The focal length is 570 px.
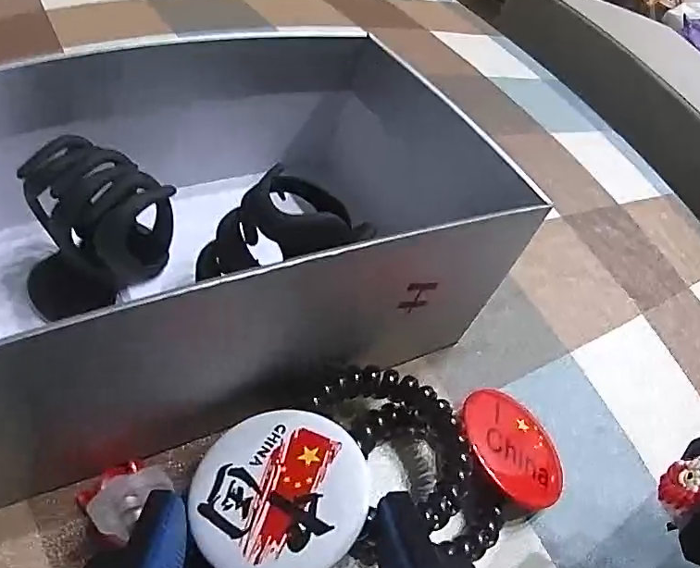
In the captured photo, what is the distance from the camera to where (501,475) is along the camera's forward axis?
147 millimetres

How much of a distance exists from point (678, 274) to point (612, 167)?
0.088 m

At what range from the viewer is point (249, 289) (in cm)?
10.5

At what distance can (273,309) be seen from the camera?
0.115 m

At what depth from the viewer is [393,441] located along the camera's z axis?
0.159 metres

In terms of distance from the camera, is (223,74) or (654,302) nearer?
(223,74)

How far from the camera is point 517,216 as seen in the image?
144 mm

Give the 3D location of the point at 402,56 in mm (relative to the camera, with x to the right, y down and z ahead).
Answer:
(36, -144, 342)

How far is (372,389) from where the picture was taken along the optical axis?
0.500 feet

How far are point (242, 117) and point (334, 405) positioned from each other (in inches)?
4.17

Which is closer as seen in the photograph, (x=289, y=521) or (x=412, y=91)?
(x=289, y=521)

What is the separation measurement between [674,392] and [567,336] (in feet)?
0.199

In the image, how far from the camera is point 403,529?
0.099 m

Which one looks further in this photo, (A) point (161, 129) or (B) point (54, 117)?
(A) point (161, 129)

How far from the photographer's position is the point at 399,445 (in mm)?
159

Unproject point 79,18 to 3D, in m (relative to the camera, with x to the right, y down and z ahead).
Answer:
(-0.151, -0.163, 0.282)

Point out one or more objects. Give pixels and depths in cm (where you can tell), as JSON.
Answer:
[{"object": "grey box", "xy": [187, 375], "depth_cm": 11.5}, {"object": "white badge", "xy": [270, 509], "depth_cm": 11.3}, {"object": "black bead bracelet", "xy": [409, 439]}]

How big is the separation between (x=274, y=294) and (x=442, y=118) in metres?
0.094
